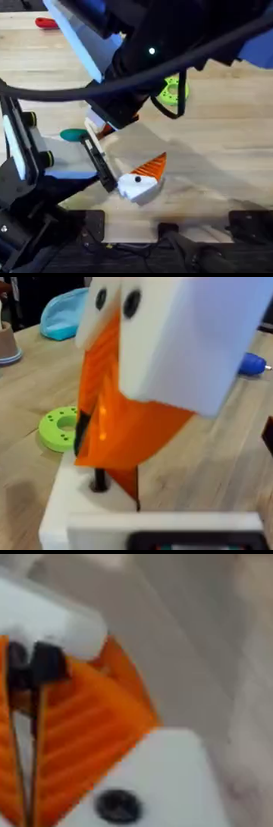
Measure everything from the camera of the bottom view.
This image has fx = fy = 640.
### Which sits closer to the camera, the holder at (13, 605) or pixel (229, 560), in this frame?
The holder at (13, 605)

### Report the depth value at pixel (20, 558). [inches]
About 14.7 inches

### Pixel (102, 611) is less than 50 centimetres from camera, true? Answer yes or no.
Yes

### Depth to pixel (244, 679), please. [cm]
About 39.3 centimetres

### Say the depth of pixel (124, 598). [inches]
About 15.0 inches

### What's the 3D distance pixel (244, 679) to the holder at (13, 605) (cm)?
About 21.7 centimetres

